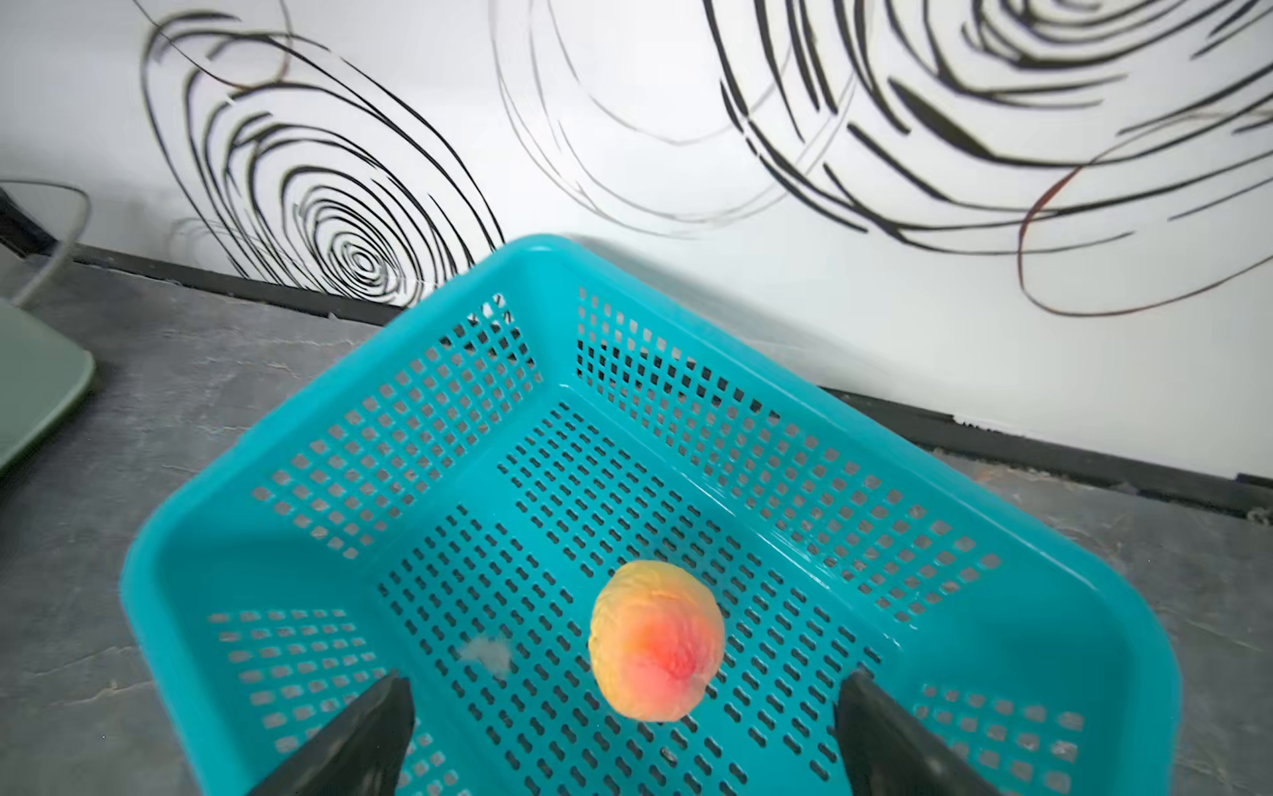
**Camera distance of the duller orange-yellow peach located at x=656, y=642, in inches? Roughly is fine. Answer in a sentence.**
The camera is separated from the duller orange-yellow peach located at x=656, y=642 by 8 inches.

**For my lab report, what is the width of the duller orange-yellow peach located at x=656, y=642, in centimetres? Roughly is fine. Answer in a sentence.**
From the image, the width of the duller orange-yellow peach located at x=656, y=642 is estimated at 6 centimetres.

